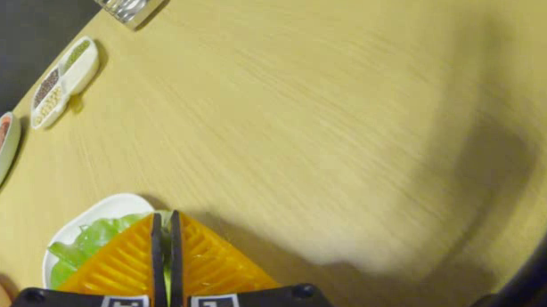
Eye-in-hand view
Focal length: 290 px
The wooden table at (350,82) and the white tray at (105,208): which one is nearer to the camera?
the wooden table
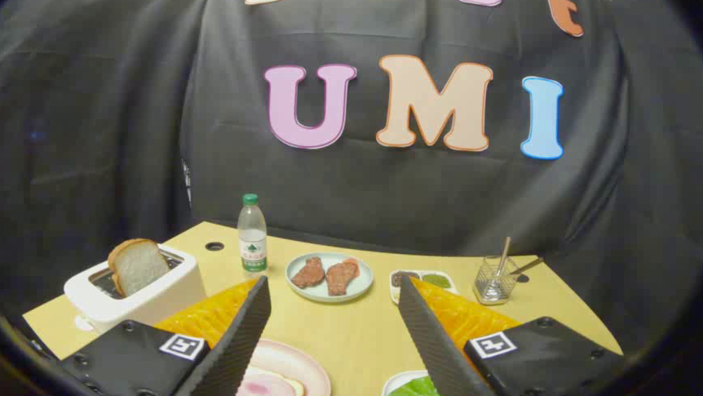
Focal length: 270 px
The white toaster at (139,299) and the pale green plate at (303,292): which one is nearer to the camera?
the white toaster
